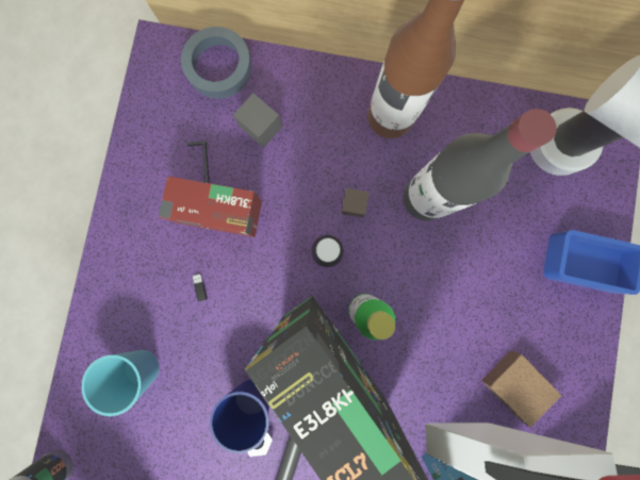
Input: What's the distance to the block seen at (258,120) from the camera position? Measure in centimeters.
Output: 55.1
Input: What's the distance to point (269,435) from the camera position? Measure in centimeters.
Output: 55.1
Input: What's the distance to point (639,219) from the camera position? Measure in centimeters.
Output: 125.4
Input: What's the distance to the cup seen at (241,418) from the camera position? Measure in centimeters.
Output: 54.6
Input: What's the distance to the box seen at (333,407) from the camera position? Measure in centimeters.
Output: 28.0
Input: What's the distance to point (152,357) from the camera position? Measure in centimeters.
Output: 56.3
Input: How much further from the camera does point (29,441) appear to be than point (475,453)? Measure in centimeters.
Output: 91.4
